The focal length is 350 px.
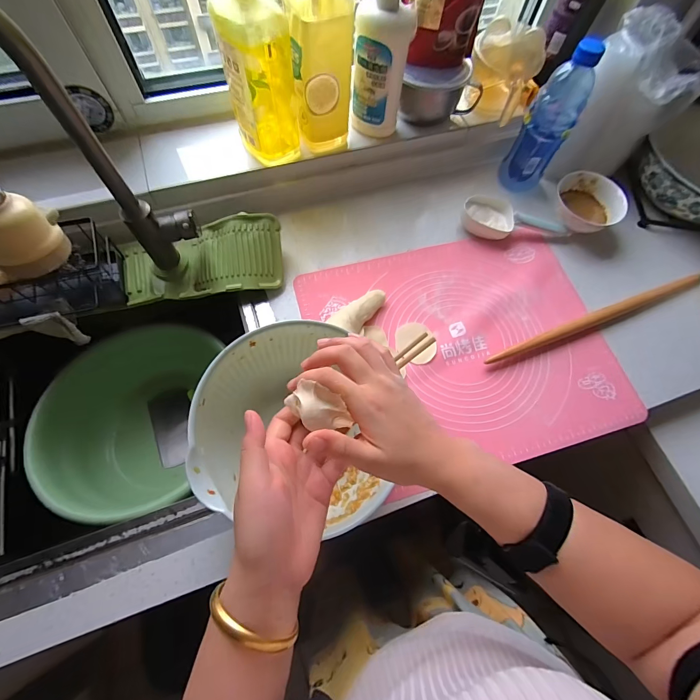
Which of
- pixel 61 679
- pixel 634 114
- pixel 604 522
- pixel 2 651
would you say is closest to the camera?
pixel 604 522

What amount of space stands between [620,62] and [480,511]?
0.75 m

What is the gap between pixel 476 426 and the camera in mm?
538

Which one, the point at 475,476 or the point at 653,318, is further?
the point at 653,318

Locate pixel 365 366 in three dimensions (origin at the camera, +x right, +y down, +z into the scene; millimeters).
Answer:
(14, 14, 301)

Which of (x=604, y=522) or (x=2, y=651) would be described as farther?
(x=2, y=651)

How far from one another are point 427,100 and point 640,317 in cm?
55.0

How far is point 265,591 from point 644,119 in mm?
902

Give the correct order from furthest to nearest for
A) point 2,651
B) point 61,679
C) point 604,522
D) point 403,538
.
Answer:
point 403,538, point 61,679, point 2,651, point 604,522

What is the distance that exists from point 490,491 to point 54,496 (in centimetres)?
61.6

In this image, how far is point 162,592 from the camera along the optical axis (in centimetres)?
43.6

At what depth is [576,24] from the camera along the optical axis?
615 mm

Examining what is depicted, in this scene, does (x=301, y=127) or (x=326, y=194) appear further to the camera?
(x=326, y=194)

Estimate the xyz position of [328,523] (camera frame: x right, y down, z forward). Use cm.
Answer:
(-2.5, 20.2, 40.6)

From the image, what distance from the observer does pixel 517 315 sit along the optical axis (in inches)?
24.33

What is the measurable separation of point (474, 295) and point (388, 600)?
789 mm

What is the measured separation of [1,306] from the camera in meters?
0.52

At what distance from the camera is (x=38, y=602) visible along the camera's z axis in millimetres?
425

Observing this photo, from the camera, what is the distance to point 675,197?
0.67m

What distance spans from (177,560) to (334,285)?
0.47 metres

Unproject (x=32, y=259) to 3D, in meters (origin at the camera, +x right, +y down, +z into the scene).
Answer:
(-0.250, -0.071, 0.275)

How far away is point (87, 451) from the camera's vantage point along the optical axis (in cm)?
62.6

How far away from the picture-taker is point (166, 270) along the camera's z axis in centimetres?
58.8
